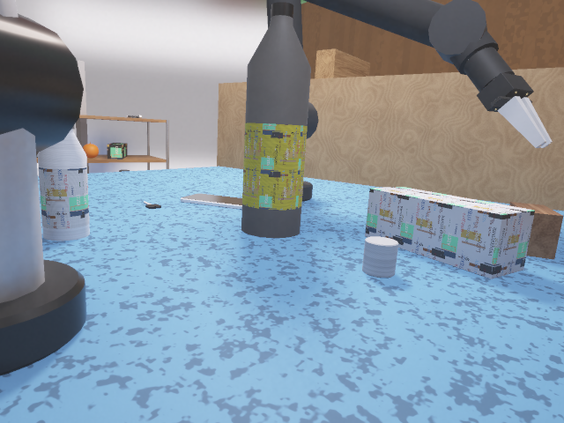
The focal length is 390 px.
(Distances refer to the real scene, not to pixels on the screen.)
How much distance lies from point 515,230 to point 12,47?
478 millimetres

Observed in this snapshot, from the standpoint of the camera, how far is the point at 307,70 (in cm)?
51.9

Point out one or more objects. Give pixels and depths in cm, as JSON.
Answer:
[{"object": "phone", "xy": [214, 201], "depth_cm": 74.7}, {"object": "box", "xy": [452, 229], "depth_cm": 46.6}, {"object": "bottle", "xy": [276, 130], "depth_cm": 51.4}]

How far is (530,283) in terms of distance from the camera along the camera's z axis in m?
0.429

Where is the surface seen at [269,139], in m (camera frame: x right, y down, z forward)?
(-0.017, -0.095, 0.517)

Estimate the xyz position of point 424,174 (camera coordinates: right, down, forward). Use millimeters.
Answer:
(391, -101, 1090)

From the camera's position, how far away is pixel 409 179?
3.659 ft

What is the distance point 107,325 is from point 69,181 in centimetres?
25.4

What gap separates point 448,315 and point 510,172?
780 mm

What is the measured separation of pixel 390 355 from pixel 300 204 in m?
0.319

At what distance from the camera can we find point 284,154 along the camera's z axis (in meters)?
0.522

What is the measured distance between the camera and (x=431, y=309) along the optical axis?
1.135ft

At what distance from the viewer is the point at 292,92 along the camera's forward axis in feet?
1.669

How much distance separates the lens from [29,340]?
0.732 feet

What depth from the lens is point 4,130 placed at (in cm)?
21.7
